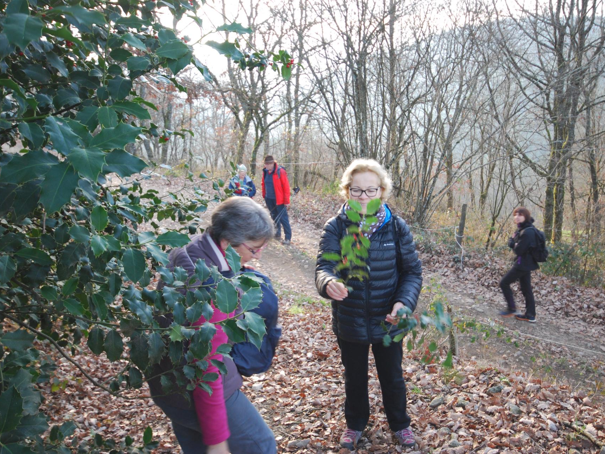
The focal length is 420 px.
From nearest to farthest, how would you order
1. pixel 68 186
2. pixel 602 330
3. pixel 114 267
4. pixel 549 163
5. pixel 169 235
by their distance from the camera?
pixel 68 186 → pixel 169 235 → pixel 114 267 → pixel 602 330 → pixel 549 163

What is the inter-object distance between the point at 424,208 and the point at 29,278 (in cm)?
1150

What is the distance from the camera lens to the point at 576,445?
3303mm

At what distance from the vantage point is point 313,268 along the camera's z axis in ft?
32.3

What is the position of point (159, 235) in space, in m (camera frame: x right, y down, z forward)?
(-0.45, 0.03, 1.33)

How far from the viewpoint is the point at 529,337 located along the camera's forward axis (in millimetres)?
7621

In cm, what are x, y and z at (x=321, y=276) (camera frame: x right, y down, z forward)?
(13, 34, 291)

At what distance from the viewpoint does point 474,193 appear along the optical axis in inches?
555

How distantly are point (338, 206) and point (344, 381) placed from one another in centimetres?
1073

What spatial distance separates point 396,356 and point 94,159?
270 centimetres

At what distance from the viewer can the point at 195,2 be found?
189 cm

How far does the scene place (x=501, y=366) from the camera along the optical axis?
5605 millimetres

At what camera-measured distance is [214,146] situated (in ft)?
97.9

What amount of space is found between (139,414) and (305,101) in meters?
14.6

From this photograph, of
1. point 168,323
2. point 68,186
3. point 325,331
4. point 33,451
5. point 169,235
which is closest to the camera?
point 68,186

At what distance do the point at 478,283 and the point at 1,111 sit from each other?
33.3 feet

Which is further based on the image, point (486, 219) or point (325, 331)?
point (486, 219)

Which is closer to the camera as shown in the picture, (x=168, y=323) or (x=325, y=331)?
(x=168, y=323)

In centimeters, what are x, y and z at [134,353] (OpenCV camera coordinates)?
(-57, 42, 142)

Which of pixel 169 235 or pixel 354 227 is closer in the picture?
pixel 169 235

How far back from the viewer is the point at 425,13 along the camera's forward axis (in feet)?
36.0

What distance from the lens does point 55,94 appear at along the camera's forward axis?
4.76 feet

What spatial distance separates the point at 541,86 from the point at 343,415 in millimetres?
12004
